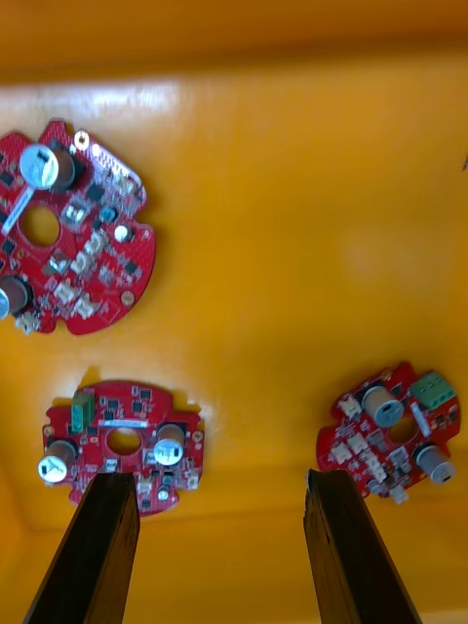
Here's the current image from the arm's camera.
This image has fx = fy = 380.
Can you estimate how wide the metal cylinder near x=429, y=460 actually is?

0.6 inches

